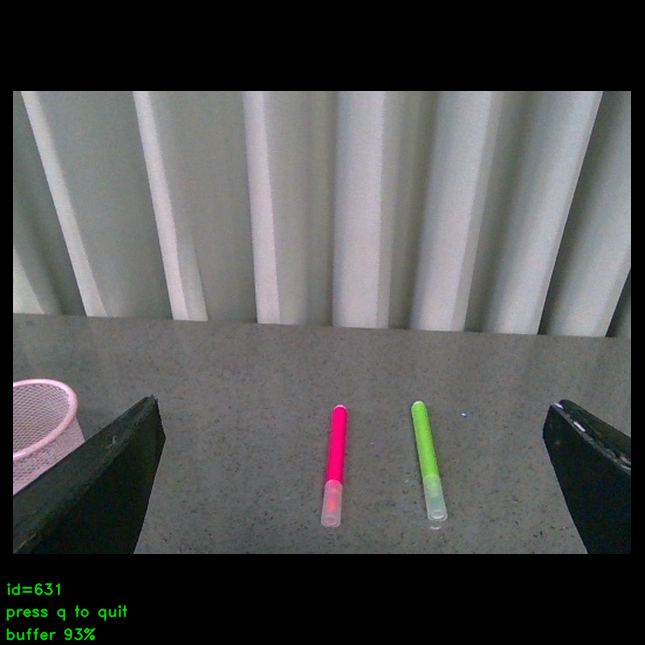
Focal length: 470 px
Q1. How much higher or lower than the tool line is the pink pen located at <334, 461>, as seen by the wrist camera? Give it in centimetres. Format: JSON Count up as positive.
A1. {"up_cm": -26.1}

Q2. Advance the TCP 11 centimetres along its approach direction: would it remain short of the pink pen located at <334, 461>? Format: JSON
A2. {"result": true}

